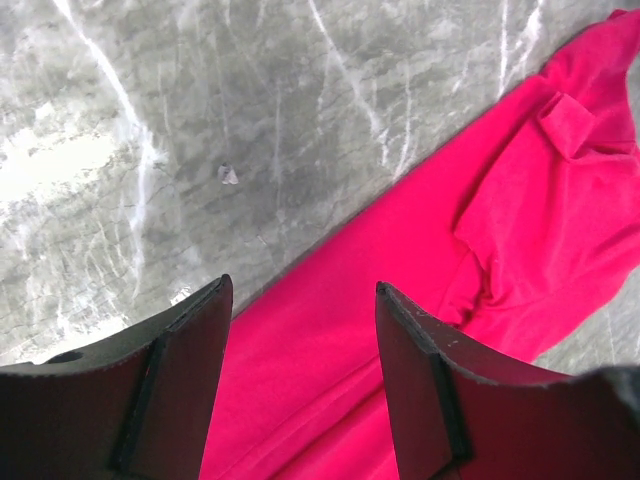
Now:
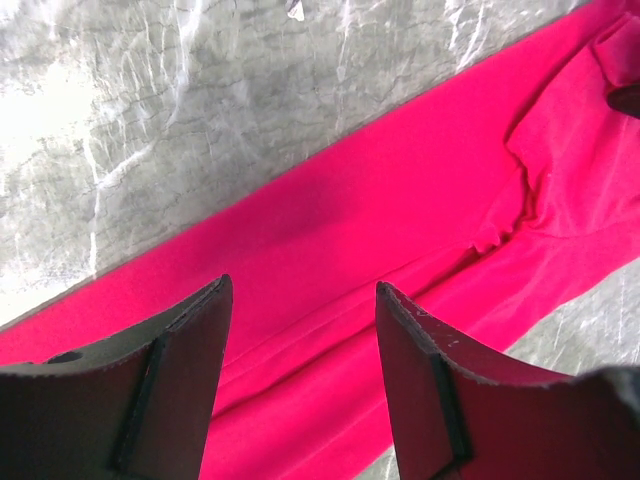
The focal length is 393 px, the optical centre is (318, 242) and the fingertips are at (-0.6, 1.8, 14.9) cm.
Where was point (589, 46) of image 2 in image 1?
[532, 123]
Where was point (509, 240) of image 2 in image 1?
[471, 318]
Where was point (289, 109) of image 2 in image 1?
[238, 257]
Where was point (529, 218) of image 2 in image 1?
[487, 296]
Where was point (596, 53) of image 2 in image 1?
[541, 127]
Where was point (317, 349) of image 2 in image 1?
[300, 445]
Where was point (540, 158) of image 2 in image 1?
[487, 243]
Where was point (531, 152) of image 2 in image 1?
[478, 238]
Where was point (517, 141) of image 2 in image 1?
[463, 231]
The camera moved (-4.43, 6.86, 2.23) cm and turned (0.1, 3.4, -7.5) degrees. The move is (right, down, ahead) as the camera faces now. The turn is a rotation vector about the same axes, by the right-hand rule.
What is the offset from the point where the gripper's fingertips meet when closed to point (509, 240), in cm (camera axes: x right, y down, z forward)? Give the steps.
In image 1: (471, 318)
Lens distortion: small
Corrected for the turn = (471, 318) rotated by (-0.1, -3.4, 7.5) degrees = (434, 335)
Disparity in y = 335 − 240 = 95 px
Pixels from centre = 335 − 242 = 93 px
Depth = (focal length × move down − pixels from centre × move ahead) / disparity = (393 × 6.86 − 93 × 2.23) / 95 = (2695.98 − 207.39) / 95 = 2488.59 / 95 = 26.2 cm
Right of the camera = (x − centre x) × depth / focal length = (509 − 318) × 26.2 / 393 = 12.7 cm
Down from the camera = (y − centre y) × depth / focal length = (240 − 242) × 26.2 / 393 = -0.1 cm
Offset = (right, down, depth) − fingertips = (12.7, -0.1, 26.2) − (-0.6, 1.8, 14.9) = (13.3, -1.9, 11.3) cm
Between the fingers? no
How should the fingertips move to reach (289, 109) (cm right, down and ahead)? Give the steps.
In image 1: (238, 257)
Lens distortion: small
Corrected for the turn = (238, 257) rotated by (-0.1, -3.4, 7.5) degrees = (212, 246)
Disparity in y = 246 − 109 = 137 px
Pixels from centre = 246 − 242 = 4 px
Depth = (focal length × move down − pixels from centre × move ahead) / disparity = (393 × 6.86 − 4 × 2.23) / 137 = (2695.98 − 8.92) / 137 = 2687.06 / 137 = 19.6 cm
Right of the camera = (x − centre x) × depth / focal length = (289 − 318) × 19.6 / 393 = -1.4 cm
Down from the camera = (y − centre y) × depth / focal length = (109 − 242) × 19.6 / 393 = -6.6 cm
Offset = (right, down, depth) − fingertips = (-1.4, -6.6, 19.6) − (-0.6, 1.8, 14.9) = (-0.8, -8.4, 4.7) cm
Between the fingers? no
